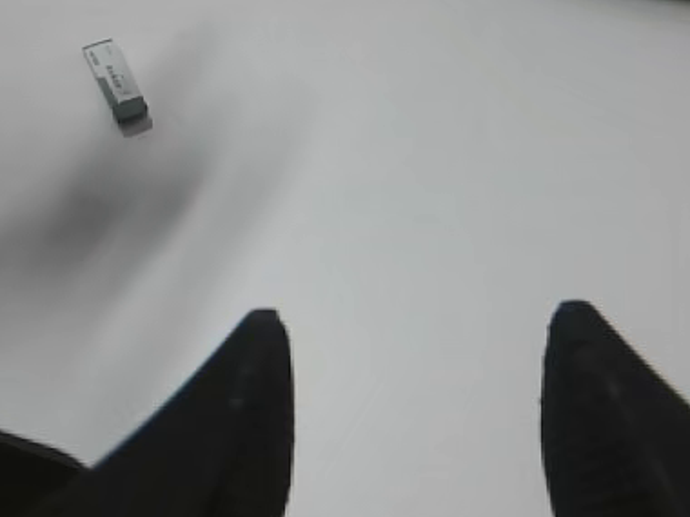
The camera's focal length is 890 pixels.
- depth of the eraser at (117, 86): 43.3 centimeters
- depth at point (327, 494): 33.4 centimeters
- measured depth of point (206, 327): 37.4 centimeters
- more remote of point (674, 465) and point (200, 265): point (200, 265)
- Euclidean the eraser at (117, 86)–point (97, 410): 16.0 centimeters
- measured depth of point (233, 399): 9.5 centimeters
- line length point (200, 265) to point (327, 494): 11.4 centimeters
